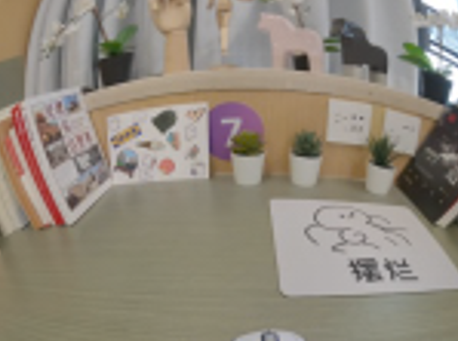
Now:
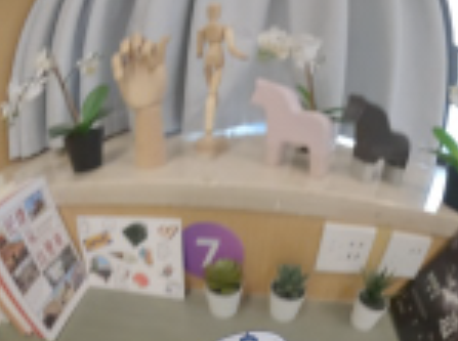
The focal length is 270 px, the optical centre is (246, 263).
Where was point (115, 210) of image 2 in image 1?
[146, 103]
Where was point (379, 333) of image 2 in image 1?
[395, 198]
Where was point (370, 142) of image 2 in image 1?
[354, 53]
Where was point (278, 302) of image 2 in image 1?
[298, 162]
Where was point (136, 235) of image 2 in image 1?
[165, 122]
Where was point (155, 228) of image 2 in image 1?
[183, 113]
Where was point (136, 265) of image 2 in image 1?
[163, 151]
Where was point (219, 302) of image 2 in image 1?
[245, 165]
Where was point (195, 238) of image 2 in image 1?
[219, 118]
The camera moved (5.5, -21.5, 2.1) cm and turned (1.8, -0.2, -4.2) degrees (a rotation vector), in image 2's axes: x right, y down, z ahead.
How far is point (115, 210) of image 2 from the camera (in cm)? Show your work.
Same point in image 1: (146, 103)
Lens distortion: too large to triangulate
Depth by eye ≈ 40.9 cm
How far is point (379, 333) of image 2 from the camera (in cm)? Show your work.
Same point in image 1: (395, 198)
Lens distortion: too large to triangulate
Depth by eye ≈ 43.3 cm
